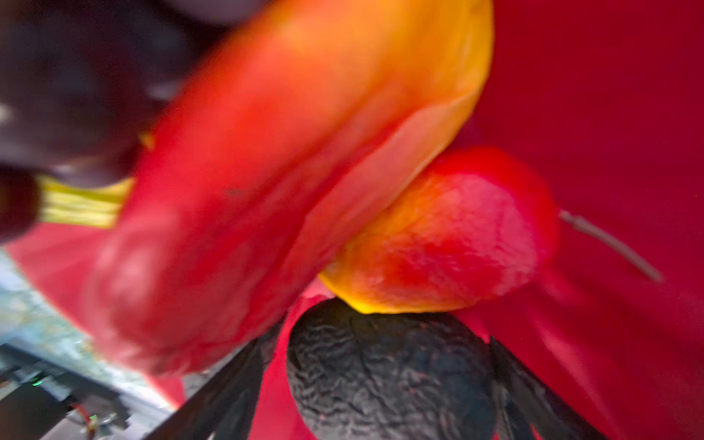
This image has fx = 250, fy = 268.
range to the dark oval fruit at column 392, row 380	7 cm
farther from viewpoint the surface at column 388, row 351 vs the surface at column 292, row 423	The surface at column 292, row 423
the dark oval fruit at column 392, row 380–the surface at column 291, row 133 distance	7 cm
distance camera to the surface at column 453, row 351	7 cm
